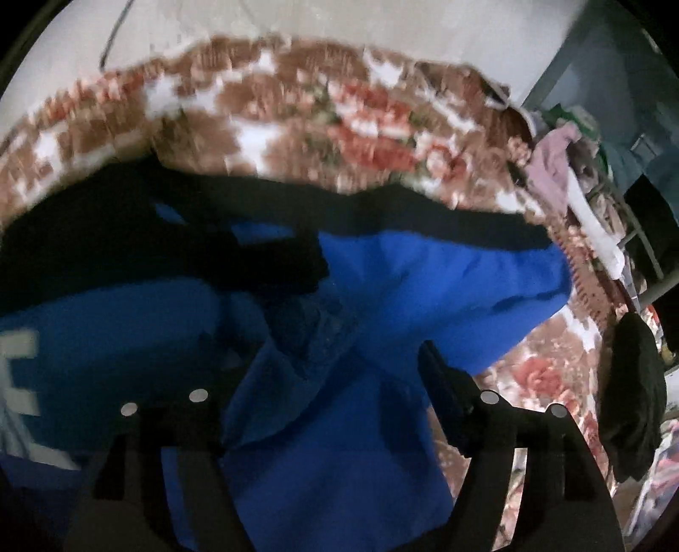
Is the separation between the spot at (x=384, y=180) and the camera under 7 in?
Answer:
no
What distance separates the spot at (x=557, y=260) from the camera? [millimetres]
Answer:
345 mm
